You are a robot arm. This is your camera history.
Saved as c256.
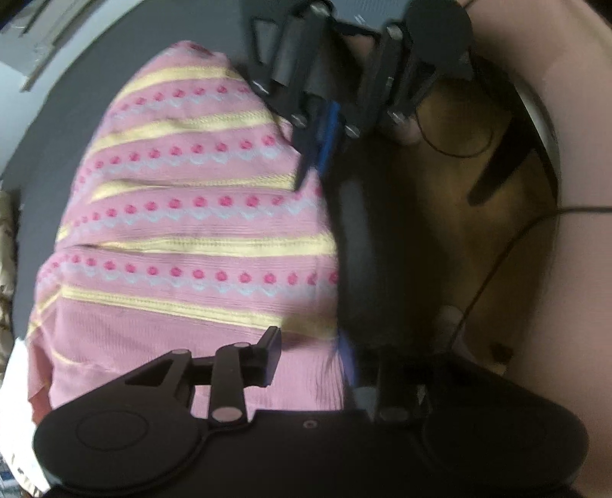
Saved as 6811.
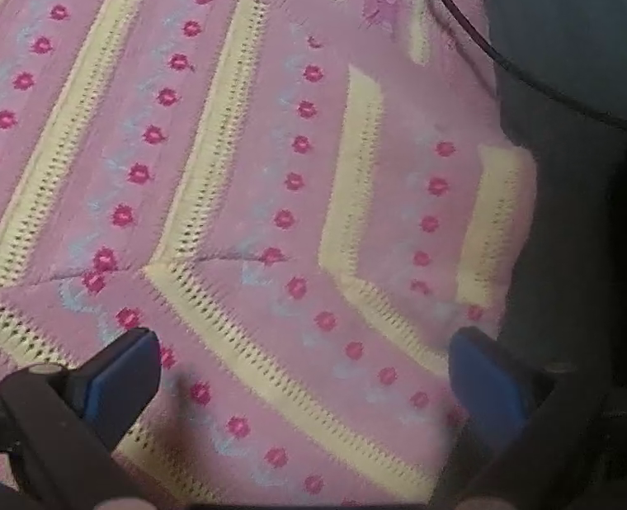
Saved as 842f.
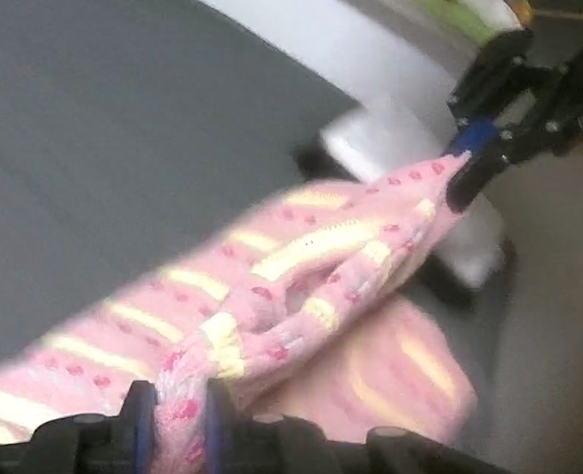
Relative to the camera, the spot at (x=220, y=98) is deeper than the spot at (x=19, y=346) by 0.267 m.
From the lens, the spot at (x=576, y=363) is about 0.539 m away.
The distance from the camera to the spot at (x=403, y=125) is 0.556 m.
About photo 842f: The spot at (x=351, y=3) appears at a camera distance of 0.622 m.
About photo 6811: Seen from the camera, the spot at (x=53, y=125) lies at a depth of 0.192 m.
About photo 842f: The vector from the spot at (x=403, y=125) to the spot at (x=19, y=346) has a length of 0.420 m.
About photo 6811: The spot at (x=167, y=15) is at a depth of 0.221 m.
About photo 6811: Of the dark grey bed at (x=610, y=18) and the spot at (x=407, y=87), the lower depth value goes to the spot at (x=407, y=87).
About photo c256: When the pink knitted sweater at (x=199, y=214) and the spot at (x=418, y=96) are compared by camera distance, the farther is the pink knitted sweater at (x=199, y=214).
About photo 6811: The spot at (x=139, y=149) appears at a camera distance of 0.204 m.
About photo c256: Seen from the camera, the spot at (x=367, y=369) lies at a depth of 0.099 m.
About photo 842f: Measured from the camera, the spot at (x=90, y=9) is 0.569 m away.
